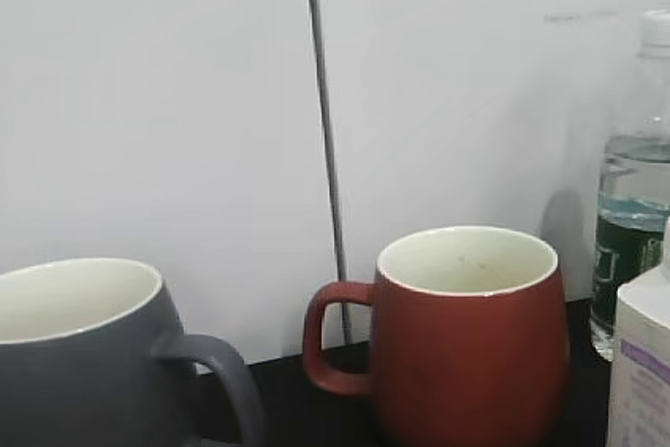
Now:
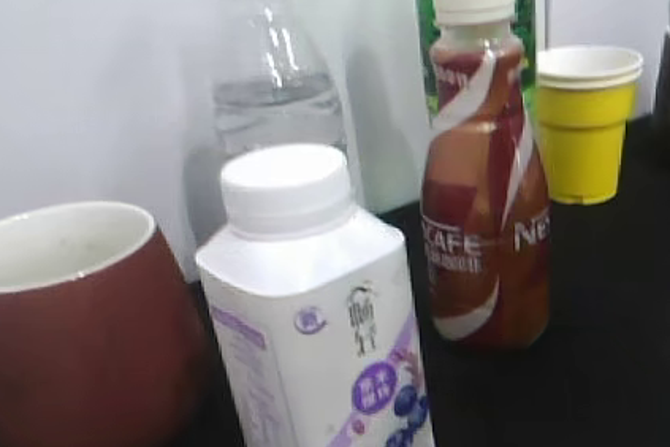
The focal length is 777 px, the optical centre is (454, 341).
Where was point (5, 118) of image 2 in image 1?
[422, 145]
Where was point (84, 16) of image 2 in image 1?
[503, 65]
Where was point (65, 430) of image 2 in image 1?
[453, 424]
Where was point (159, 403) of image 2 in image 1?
[529, 417]
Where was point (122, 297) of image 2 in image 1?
[527, 317]
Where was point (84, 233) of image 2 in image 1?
[480, 255]
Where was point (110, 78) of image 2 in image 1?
[508, 121]
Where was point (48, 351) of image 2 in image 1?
[461, 353]
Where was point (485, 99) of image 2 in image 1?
out of view
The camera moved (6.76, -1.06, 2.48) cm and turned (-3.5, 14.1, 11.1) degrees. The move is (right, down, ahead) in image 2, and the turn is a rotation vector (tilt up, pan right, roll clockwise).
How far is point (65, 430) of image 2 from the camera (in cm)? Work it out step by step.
Same point in image 1: (453, 424)
Lens distortion: small
Corrected for the turn = (453, 424) rotated by (3.5, -14.1, -11.1) degrees = (271, 395)
Shift in x = 271 - 65 = 206 px
Pixels from centre = 271 - 454 = -183 px
Depth = (focal length × move right - pixels from centre × move ahead) / shift = (777 × 6.76 - (-183) × 2.48) / 206 = (5252.52 - (-453.84)) / 206 = 5706.36 / 206 = 27.7 cm
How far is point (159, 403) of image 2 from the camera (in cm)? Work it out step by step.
Same point in image 1: (529, 417)
Lens distortion: small
Corrected for the turn = (529, 417) rotated by (3.5, -14.1, -11.1) degrees = (347, 372)
Shift in x = 347 - 159 = 188 px
Pixels from centre = 347 - 454 = -107 px
Depth = (focal length × move right - pixels from centre × move ahead) / shift = (777 × 6.76 - (-107) × 2.48) / 188 = (5252.52 - (-265.36)) / 188 = 5517.88 / 188 = 29.4 cm
